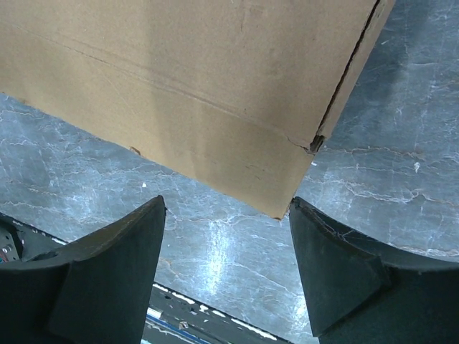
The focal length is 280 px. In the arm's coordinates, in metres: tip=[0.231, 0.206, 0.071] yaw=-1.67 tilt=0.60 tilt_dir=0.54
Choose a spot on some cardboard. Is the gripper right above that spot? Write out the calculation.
Cardboard: pixel (226, 91)
Going straight down, the gripper lands at: (233, 195)
Offset right in the image ≈ 0.002 m
Offset up in the image ≈ 0.059 m
Image right, in the arm's axes = (cos(yaw), sin(yaw)) = (cos(-1.67), sin(-1.67)) = (-0.099, -0.995)
Image up, in the arm's axes = (-sin(yaw), cos(yaw)) = (0.995, -0.099)
Move = offset right · image right + offset up · image up = 0.002 · (-0.099, -0.995) + 0.059 · (0.995, -0.099) = (0.059, -0.008) m
Goal = tip + move = (0.231, 0.206) + (0.059, -0.008) = (0.290, 0.198) m
Distance to move = √(0.059² + (-0.008)²) = 0.060 m
Lined up (within 0.02 m)? 0.060 ≥ 0.02, so no
